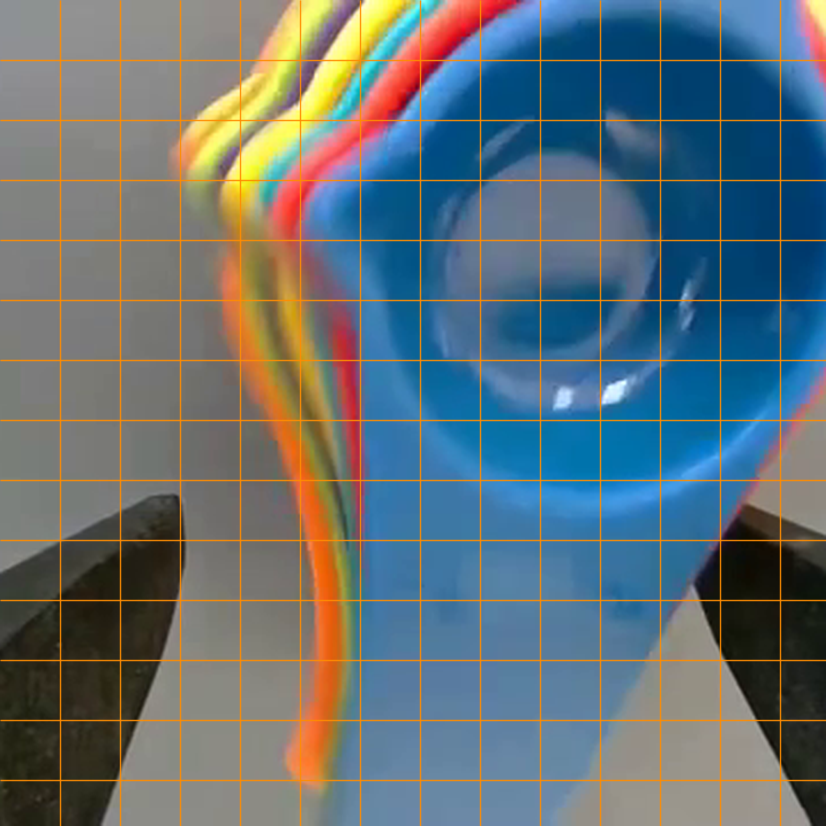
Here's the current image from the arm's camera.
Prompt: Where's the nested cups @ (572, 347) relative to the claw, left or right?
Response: right

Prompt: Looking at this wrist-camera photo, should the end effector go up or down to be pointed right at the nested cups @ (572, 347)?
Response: up

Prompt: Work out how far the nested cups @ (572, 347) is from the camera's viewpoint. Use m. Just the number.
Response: 0.117

